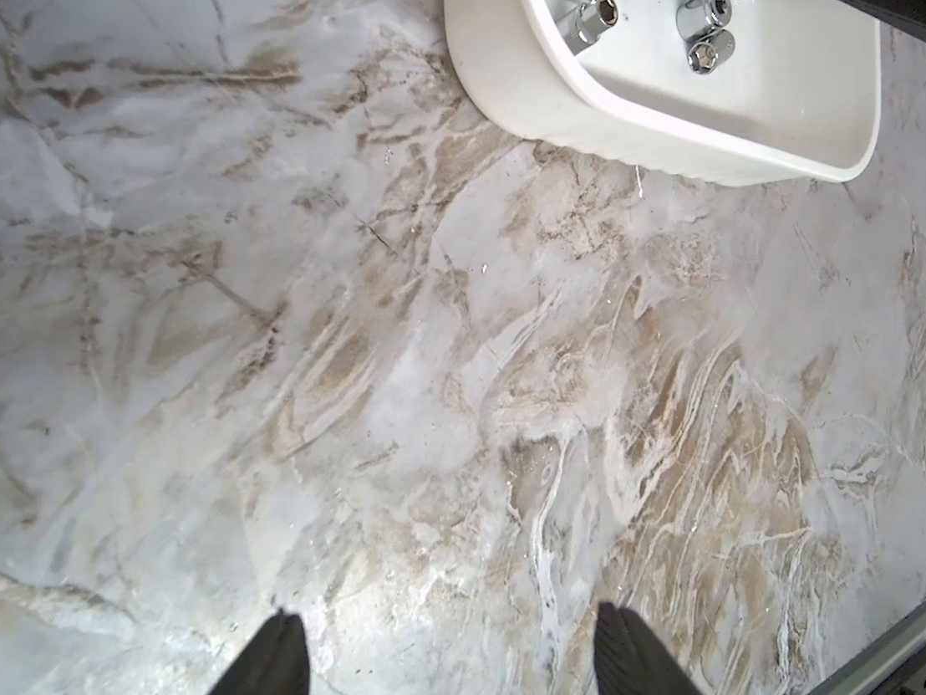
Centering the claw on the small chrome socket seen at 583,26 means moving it 5.6 cm right and 8.4 cm up.
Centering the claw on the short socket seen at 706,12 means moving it 13.1 cm right and 8.9 cm up.
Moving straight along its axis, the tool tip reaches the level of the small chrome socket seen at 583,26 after 20.9 cm.
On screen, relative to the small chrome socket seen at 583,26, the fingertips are lower.
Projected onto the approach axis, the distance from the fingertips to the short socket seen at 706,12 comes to 26.5 cm.
